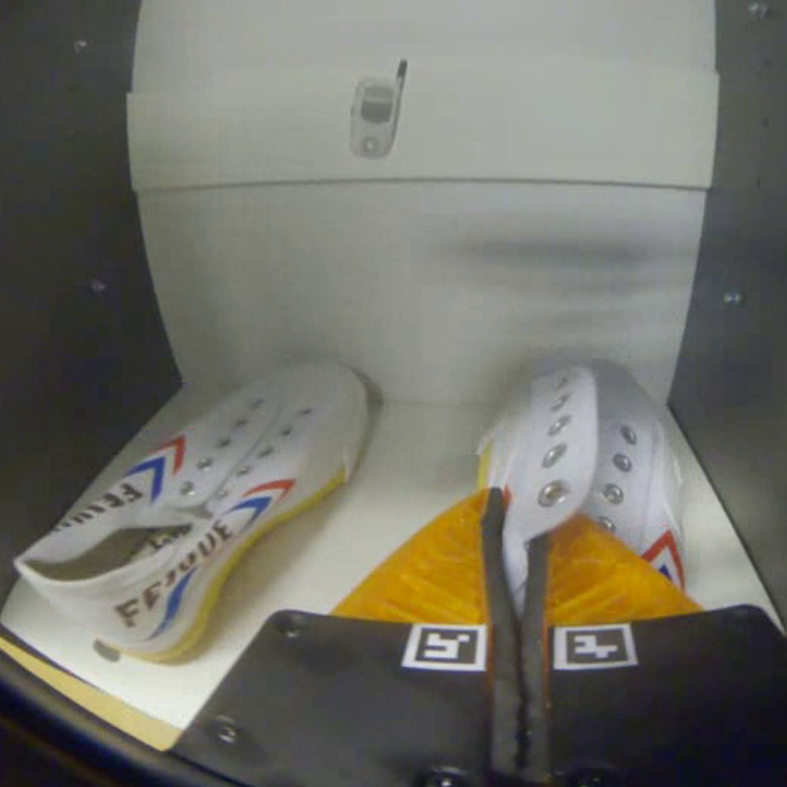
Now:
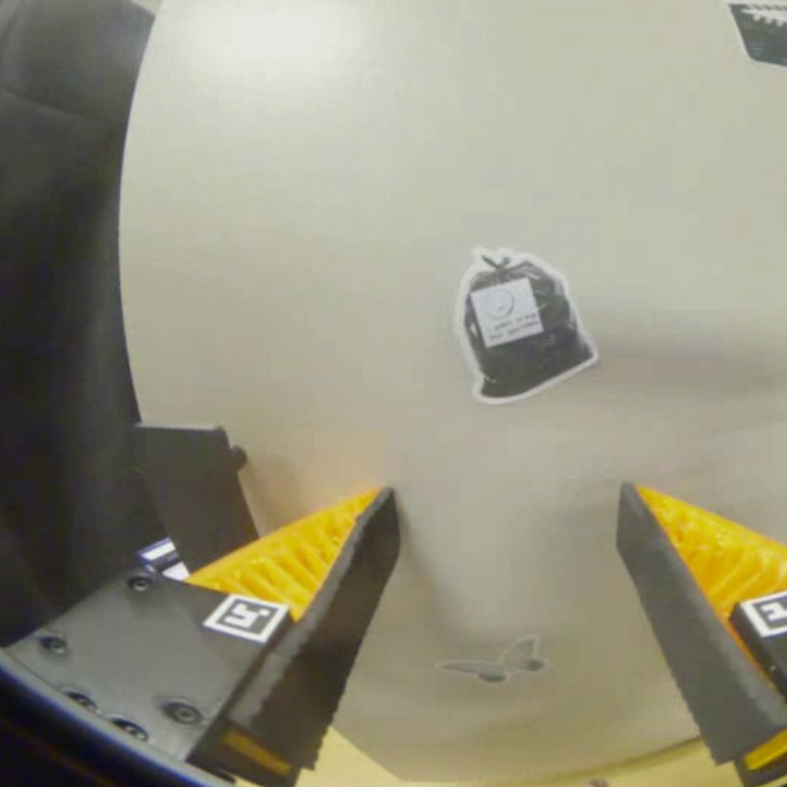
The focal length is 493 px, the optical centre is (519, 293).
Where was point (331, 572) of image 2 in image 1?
moved
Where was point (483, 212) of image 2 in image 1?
out of view
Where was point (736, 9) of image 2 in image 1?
out of view
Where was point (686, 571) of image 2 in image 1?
moved
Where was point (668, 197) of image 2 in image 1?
out of view
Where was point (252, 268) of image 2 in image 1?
out of view
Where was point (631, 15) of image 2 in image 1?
out of view
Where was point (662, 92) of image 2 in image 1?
out of view
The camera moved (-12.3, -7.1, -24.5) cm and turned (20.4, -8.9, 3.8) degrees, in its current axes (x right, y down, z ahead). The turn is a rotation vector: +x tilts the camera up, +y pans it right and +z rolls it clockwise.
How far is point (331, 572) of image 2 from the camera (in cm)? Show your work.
Same point in image 1: it moved, so can't triangulate
Depth ≈ 8.9 cm
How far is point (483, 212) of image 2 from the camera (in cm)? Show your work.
Same point in image 1: out of view, so can't triangulate
Depth ≈ 15.6 cm
